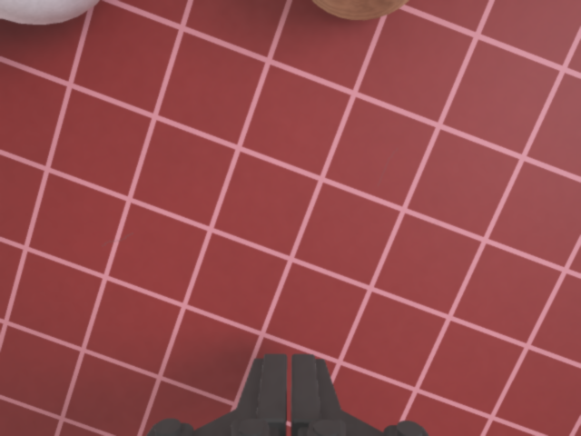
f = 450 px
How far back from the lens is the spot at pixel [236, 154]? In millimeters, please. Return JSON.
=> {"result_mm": 122}
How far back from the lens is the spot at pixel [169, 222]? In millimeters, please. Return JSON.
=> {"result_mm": 126}
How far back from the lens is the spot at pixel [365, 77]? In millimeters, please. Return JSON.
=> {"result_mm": 117}
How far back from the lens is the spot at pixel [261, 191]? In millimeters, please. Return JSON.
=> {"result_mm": 123}
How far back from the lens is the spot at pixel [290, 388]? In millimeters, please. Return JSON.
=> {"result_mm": 133}
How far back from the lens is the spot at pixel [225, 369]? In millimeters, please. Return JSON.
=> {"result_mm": 133}
